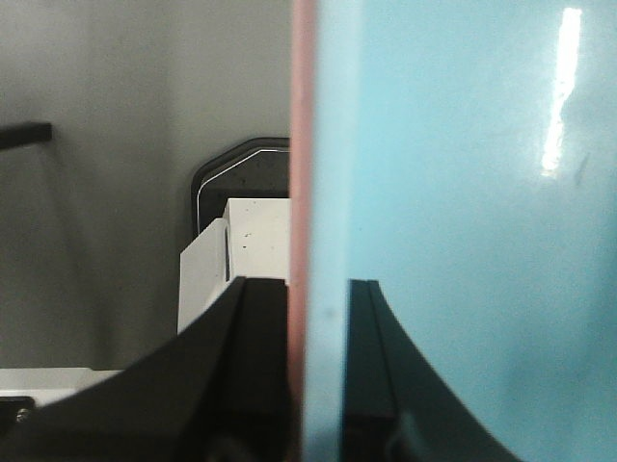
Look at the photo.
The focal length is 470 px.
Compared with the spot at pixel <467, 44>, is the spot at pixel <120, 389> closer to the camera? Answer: yes
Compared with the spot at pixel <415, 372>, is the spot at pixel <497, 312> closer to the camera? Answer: no
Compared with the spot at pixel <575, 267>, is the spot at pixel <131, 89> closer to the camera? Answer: no
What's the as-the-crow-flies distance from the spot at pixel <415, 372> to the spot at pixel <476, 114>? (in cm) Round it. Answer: 13 cm
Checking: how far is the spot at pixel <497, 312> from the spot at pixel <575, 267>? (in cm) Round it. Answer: 4 cm
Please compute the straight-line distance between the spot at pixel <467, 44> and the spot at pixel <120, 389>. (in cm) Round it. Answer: 17 cm
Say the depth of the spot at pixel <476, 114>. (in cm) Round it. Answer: 19 cm
